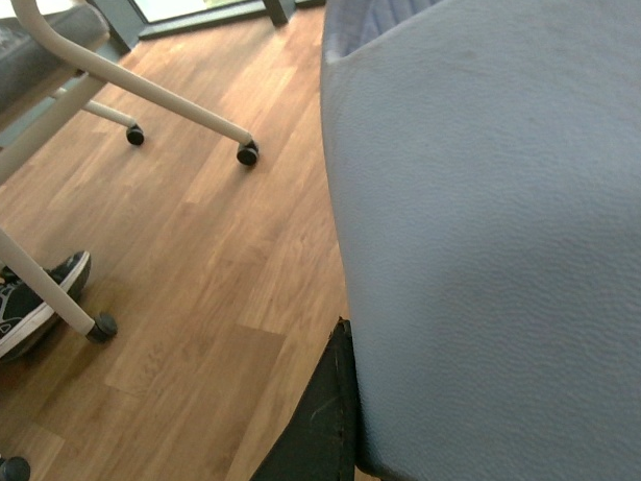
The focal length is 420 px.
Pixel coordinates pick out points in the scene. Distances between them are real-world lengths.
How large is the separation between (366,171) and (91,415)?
2.608ft

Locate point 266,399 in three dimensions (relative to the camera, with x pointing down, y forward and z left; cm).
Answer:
(22.6, 58.8, 7.7)

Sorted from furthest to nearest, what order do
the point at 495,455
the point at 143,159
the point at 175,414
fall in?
1. the point at 143,159
2. the point at 175,414
3. the point at 495,455

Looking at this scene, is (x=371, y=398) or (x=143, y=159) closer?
(x=371, y=398)

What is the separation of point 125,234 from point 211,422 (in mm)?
534

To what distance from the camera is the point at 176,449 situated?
59.7 cm

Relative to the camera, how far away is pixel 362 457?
0.237 feet

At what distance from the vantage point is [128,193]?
1053mm

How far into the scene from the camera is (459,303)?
2.49 inches

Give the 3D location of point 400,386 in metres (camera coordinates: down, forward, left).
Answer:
(0.024, 0.069, -0.013)

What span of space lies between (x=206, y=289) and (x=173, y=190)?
1.110 ft

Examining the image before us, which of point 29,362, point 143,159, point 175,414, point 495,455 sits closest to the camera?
point 495,455

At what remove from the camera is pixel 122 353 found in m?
0.74

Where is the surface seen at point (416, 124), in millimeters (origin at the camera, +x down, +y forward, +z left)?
(-18, 65, -15)

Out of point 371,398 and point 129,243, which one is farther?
point 129,243

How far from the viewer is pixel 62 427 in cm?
70.0

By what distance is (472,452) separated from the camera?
6.2cm

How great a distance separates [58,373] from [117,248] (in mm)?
281

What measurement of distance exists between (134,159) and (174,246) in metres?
0.43

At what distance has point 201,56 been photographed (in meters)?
1.38

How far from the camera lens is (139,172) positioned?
1.09 m

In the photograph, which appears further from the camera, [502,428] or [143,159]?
[143,159]

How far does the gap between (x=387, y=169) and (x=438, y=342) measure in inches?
1.14
